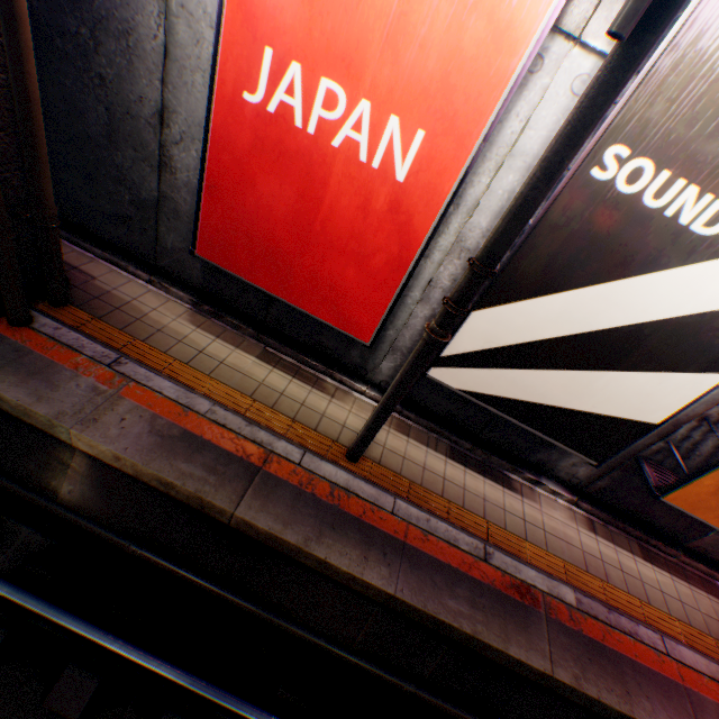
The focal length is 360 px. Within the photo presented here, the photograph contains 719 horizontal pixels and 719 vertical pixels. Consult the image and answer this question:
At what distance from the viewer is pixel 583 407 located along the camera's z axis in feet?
14.6

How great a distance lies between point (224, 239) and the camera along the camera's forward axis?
14.8 ft

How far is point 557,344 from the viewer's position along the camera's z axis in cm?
409

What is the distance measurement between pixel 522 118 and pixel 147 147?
4.67m

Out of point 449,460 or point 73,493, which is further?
point 449,460

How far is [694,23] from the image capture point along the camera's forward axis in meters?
2.54

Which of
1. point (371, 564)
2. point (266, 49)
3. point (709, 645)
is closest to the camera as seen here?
point (266, 49)

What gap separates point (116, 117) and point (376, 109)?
3.73 m

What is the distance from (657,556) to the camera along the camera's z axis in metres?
6.05

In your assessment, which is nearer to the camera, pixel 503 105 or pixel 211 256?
pixel 503 105

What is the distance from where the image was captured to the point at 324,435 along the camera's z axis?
5.16m

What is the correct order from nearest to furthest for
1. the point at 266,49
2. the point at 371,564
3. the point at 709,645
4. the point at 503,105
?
the point at 503,105 < the point at 266,49 < the point at 371,564 < the point at 709,645

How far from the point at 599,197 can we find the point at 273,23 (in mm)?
3295

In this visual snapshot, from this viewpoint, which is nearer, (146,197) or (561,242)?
(561,242)

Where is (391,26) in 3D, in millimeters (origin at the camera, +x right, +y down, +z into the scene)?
(266, -2765, 2984)

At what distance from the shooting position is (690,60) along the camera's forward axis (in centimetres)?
264

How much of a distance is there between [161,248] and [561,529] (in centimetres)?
768

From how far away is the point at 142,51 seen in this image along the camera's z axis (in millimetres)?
4203

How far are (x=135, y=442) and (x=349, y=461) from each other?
8.60ft

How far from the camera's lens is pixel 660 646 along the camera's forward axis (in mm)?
4824

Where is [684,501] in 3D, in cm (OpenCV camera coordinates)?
(435, 190, 481)

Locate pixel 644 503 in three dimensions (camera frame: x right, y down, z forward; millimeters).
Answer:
(4654, 2359, 5875)

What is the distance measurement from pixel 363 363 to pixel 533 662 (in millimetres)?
4246
